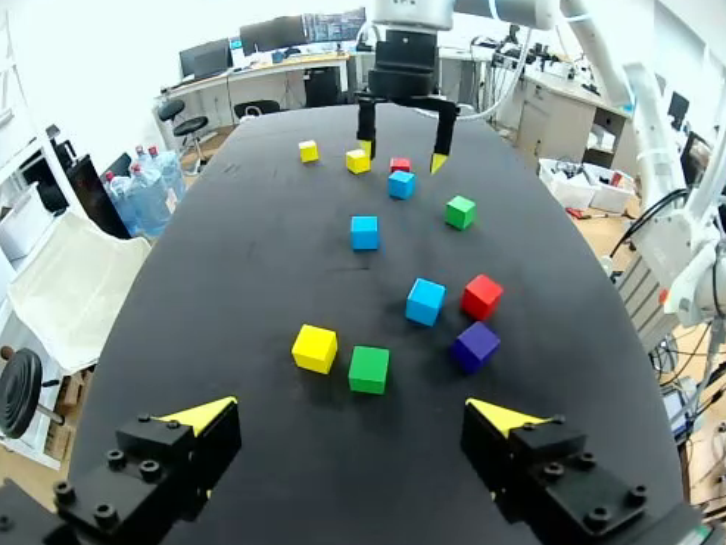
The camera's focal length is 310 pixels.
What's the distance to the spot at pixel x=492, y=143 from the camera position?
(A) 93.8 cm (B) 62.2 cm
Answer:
(B) 62.2 cm
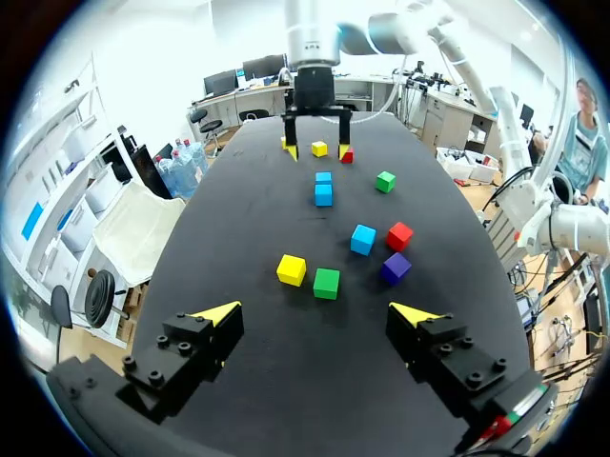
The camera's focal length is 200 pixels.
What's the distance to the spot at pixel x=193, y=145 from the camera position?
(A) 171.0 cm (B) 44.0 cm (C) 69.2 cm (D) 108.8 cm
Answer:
(A) 171.0 cm
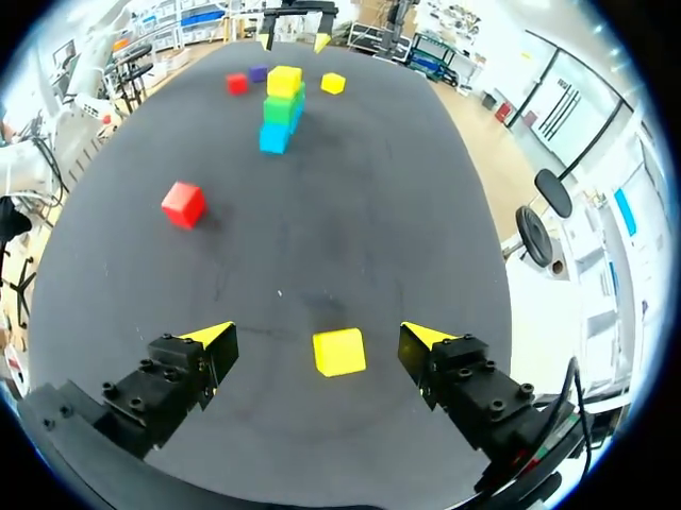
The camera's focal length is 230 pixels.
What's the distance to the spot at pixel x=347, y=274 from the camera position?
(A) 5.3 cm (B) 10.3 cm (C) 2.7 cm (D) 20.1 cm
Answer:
(D) 20.1 cm
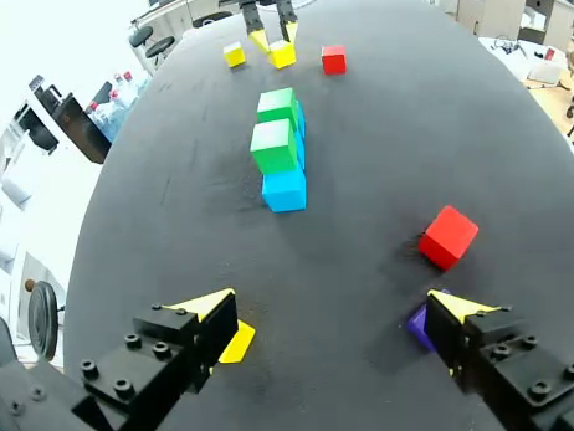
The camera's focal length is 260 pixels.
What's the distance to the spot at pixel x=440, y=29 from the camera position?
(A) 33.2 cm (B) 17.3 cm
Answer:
(A) 33.2 cm
